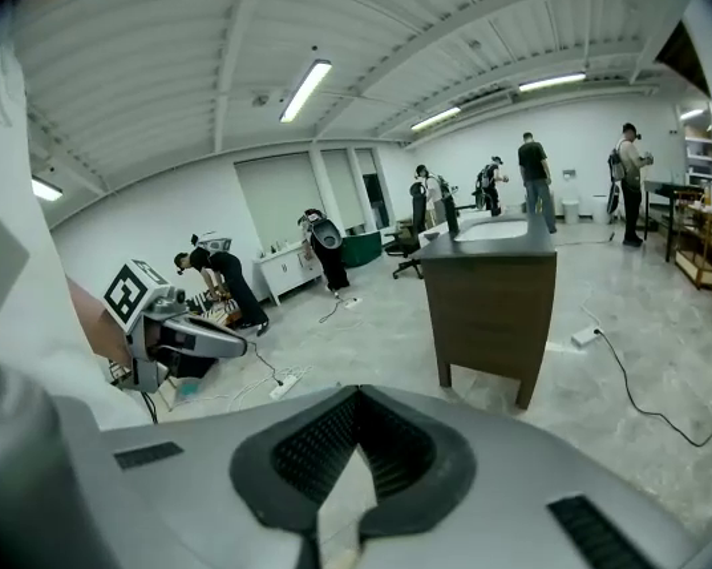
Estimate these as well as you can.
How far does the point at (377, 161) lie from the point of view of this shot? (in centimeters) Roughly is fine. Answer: Maybe 423 centimeters.
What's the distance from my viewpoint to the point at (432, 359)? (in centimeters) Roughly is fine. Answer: Looks like 116 centimeters.
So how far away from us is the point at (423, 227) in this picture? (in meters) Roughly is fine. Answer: Estimated at 2.31 meters.
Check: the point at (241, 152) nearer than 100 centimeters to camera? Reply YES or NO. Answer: NO
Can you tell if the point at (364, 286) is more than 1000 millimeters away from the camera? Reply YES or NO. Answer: YES
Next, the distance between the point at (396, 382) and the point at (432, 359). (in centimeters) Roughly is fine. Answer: Approximately 27 centimeters.
